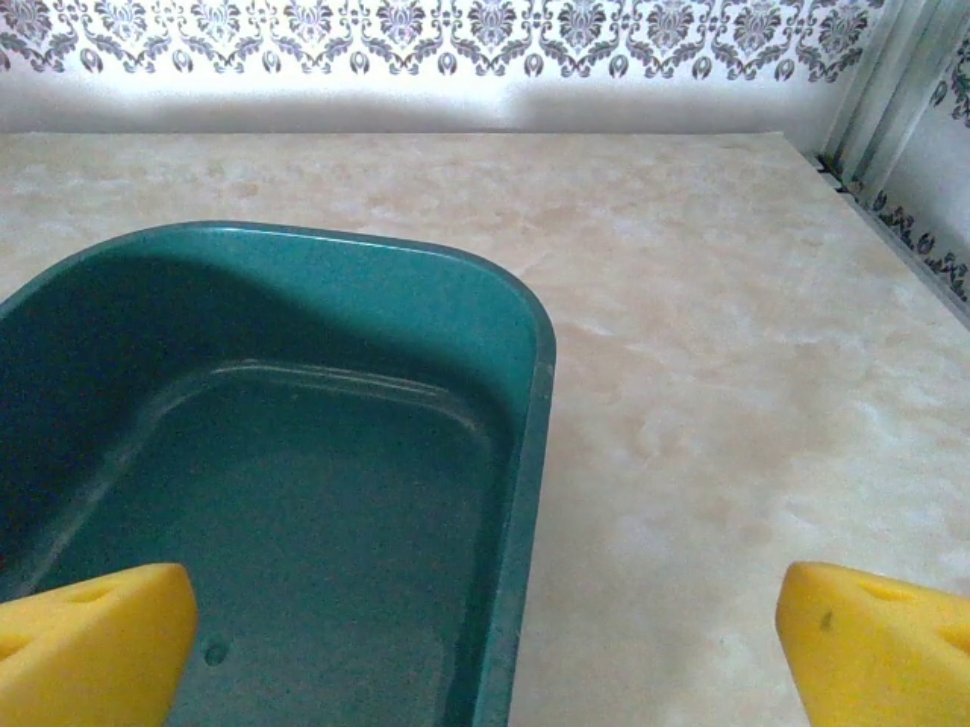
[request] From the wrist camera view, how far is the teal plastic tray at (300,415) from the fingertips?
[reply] 15.2 centimetres
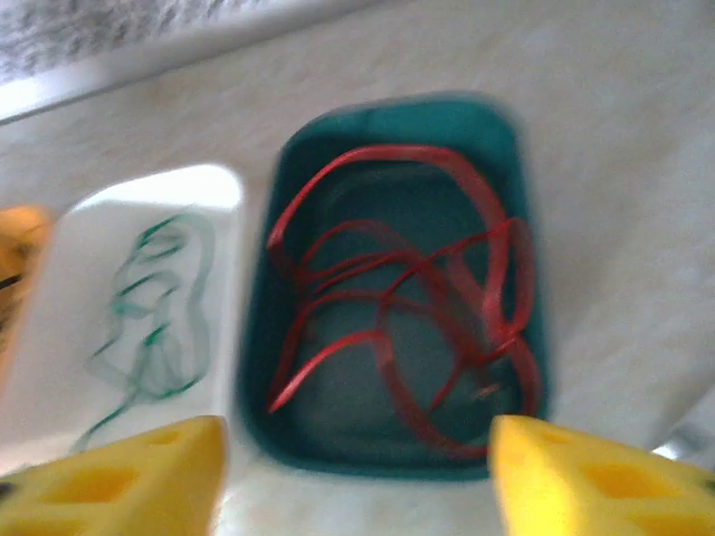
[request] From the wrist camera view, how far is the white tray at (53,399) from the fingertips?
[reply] 30.5 centimetres
